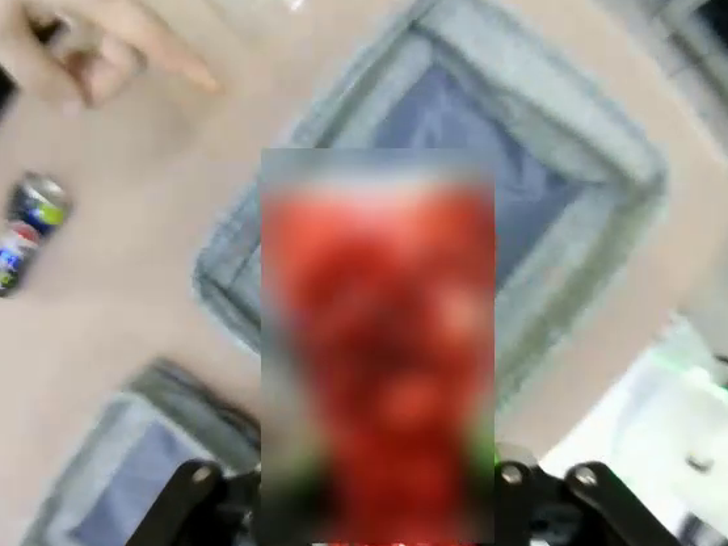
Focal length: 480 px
the dented red can seen at (375, 352) distance from viewpoint (cm) ... 9.8
camera depth of point (138, 399) (cm) ... 29.9
point (487, 15) or point (332, 288) farther away ... point (487, 15)
direct distance the dented red can seen at (375, 352)–point (374, 131) (cm) ... 28.5
straight-line distance point (635, 154) to point (332, 288) (cm) ... 28.4
